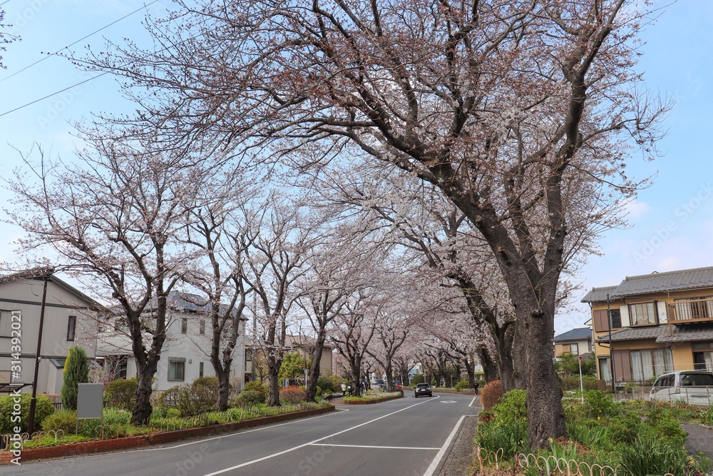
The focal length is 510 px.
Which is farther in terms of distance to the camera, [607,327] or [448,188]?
[607,327]

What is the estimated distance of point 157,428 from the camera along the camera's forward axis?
14.5 meters

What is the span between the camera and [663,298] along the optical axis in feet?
111

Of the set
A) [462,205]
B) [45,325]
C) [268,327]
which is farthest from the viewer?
[45,325]

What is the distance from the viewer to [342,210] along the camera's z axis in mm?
13914

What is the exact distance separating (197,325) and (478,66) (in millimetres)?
35893

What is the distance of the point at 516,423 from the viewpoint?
31.8 ft

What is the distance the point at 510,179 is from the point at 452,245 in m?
4.13

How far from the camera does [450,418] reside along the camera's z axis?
21125mm

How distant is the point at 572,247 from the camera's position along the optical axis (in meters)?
8.77

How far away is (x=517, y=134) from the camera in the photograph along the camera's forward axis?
33.0ft

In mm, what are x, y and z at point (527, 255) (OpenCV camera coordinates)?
(3273, 328, 9695)

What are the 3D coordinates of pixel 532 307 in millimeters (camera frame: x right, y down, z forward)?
(2944, 1166, 8438)

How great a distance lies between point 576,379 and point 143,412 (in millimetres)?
28723

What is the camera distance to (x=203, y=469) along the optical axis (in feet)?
31.3

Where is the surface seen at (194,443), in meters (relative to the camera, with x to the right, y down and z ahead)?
(-4.42, 5.60, 13.80)

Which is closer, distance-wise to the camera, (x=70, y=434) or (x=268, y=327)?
(x=70, y=434)

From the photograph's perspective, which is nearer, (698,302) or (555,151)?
(555,151)

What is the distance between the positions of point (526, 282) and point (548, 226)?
129cm

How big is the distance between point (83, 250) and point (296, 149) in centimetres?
853

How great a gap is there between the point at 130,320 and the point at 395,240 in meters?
8.17

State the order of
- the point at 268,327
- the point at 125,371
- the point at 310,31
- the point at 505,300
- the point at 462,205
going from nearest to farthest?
the point at 310,31
the point at 462,205
the point at 505,300
the point at 268,327
the point at 125,371

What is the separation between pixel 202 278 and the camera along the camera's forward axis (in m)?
19.3
